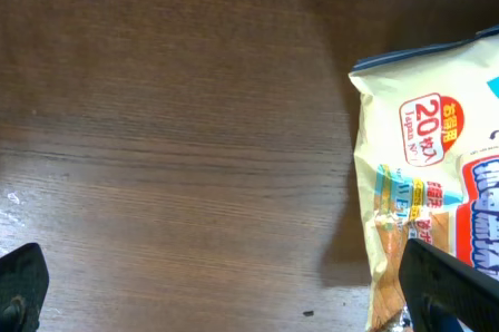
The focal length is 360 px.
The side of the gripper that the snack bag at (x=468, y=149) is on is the right.
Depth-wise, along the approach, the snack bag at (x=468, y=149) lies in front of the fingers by 9.7 centimetres.
